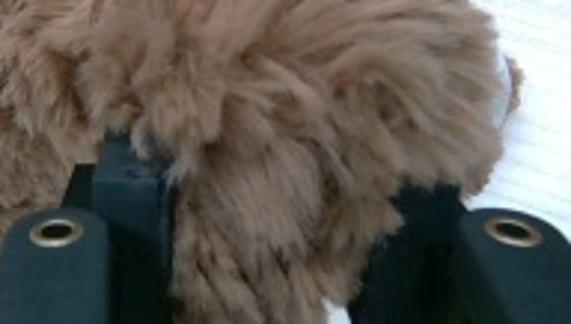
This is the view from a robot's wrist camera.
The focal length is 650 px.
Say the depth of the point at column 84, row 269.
Around 6.4cm
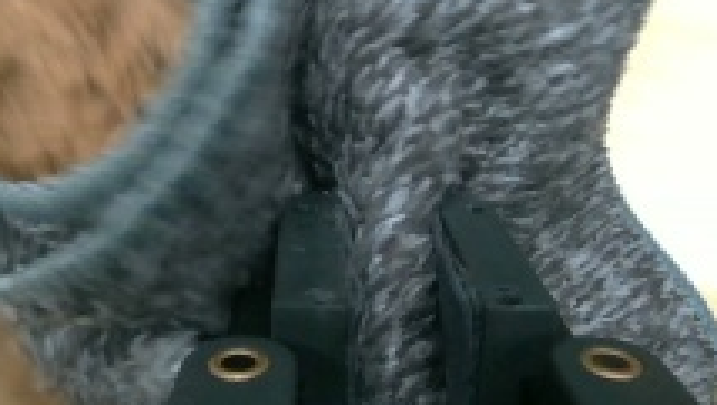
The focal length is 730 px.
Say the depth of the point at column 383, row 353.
Around 9.1cm
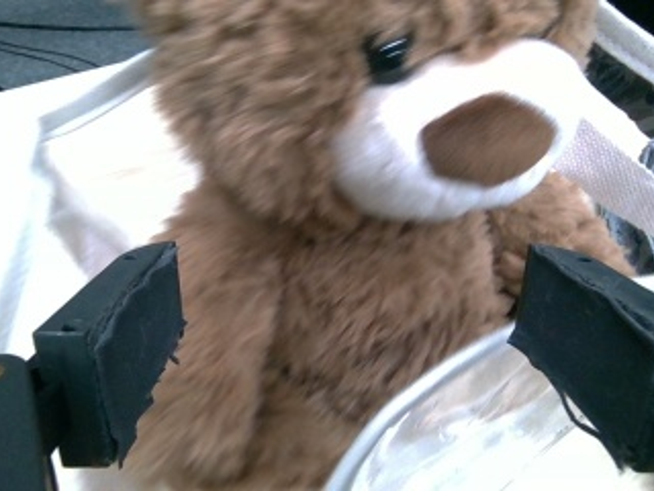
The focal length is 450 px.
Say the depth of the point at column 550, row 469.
Around 28.1cm
